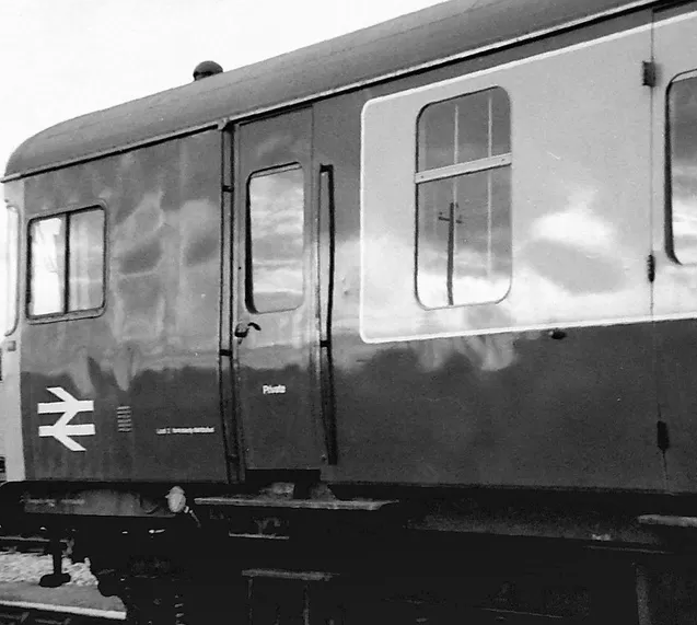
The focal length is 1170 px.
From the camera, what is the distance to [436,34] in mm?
5848

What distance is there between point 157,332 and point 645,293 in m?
3.25

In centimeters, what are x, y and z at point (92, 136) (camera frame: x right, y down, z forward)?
(-169, -116, 770)

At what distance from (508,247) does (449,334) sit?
1.63 feet

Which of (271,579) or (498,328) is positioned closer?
(498,328)

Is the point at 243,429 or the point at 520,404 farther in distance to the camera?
the point at 243,429

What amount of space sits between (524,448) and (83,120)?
426cm

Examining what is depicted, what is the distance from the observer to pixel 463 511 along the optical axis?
18.6 feet

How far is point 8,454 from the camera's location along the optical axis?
7.97 meters

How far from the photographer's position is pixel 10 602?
31.8 feet

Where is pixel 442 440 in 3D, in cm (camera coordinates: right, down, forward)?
(44, 61, 555)

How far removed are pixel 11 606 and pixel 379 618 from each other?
4441 mm

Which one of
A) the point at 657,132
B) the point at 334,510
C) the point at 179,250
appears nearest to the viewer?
the point at 657,132

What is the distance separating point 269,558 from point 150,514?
3.22 feet

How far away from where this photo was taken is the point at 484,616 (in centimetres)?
583

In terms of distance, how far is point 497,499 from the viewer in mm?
5536

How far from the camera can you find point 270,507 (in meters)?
6.31

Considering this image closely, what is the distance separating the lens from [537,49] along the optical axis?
5.36 metres

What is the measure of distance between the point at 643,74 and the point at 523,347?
128 cm

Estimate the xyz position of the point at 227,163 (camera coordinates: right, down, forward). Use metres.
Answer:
(-0.71, -0.86, 6.79)

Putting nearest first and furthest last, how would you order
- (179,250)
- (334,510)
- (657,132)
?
(657,132), (334,510), (179,250)

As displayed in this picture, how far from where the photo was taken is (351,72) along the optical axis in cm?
618

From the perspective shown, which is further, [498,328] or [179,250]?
[179,250]
